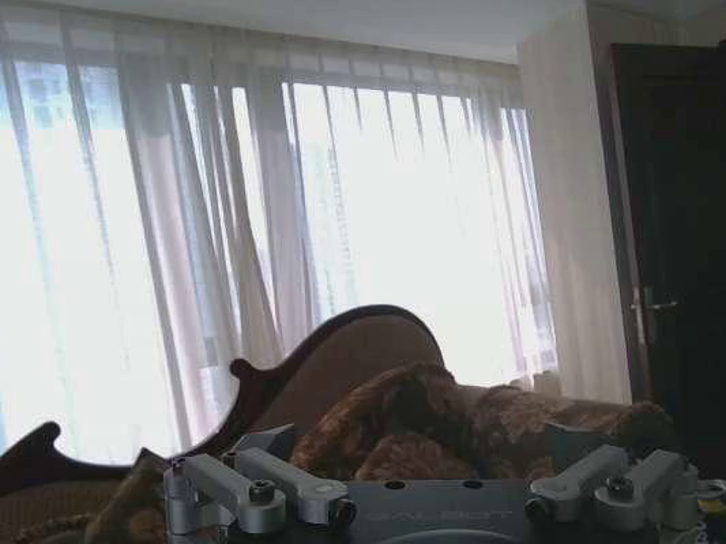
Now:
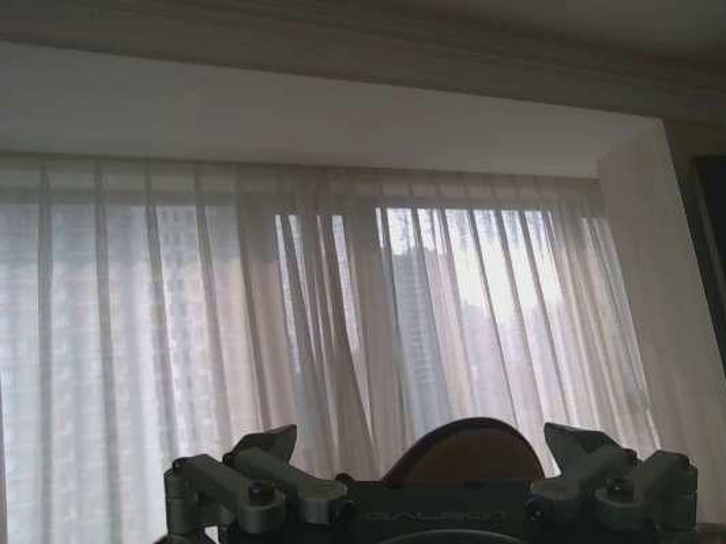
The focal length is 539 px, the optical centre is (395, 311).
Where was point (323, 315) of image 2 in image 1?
[223, 198]
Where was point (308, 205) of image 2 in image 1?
[203, 73]
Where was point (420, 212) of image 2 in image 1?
[330, 89]
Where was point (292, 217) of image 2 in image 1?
[185, 86]
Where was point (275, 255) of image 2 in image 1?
[167, 129]
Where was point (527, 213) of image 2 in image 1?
[446, 99]
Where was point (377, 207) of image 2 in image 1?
[284, 82]
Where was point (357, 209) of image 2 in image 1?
[260, 81]
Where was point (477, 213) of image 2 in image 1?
[392, 95]
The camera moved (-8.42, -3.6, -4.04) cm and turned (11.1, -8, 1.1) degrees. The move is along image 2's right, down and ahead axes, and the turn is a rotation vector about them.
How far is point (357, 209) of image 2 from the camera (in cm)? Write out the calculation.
In image 1: (260, 81)
Lens distortion: small
With the camera's turn undone = (260, 81) rotated by (-11.1, 8, -1.1) degrees = (340, 202)
Shift in x = 340 - 357 = -17 px
Pixels from centre = 340 - 395 = -55 px
Depth = (focal length * move right - pixels from centre * move ahead) / shift = (539 * (-8.42) - (-55) * (-4.04)) / (-17) = (-4538.38 - 222.2) / (-17) = -4760.58 / (-17) = 280.0 cm
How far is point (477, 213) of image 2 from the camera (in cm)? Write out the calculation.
In image 1: (392, 95)
Lens distortion: small
With the camera's turn undone = (392, 95) rotated by (-11.1, 8, -1.1) degrees = (463, 207)
Shift in x = 463 - 477 = -14 px
Pixels from centre = 463 - 395 = 68 px
Depth = (focal length * move right - pixels from centre * move ahead) / shift = (539 * (-8.42) - 68 * (-4.04)) / (-14) = (-4538.38 - (-274.72)) / (-14) = -4263.66 / (-14) = 304.5 cm
